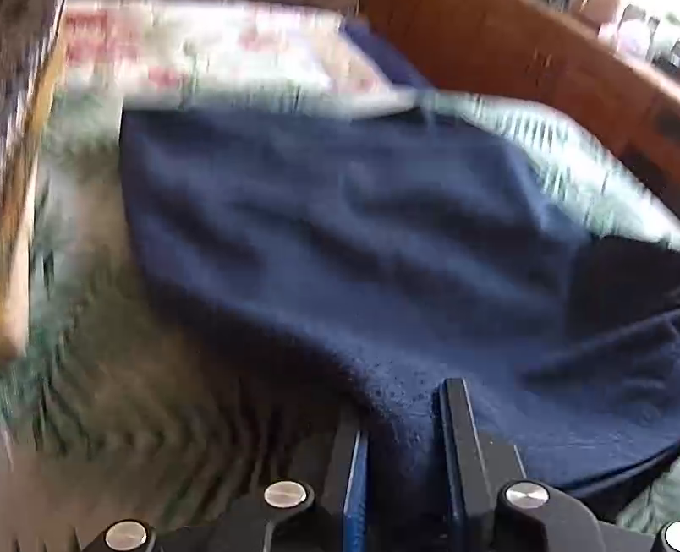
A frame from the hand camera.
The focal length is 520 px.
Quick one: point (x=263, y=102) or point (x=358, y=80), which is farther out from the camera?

Point (x=358, y=80) is further.

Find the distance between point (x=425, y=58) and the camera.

Around 72.7 inches.

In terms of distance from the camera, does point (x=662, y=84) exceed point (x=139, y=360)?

Yes

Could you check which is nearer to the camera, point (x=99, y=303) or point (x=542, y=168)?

Point (x=99, y=303).

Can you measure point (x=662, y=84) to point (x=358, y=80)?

Straight line: 32.0 inches.

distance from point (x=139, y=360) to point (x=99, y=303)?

Around 1.5 inches, point to point.

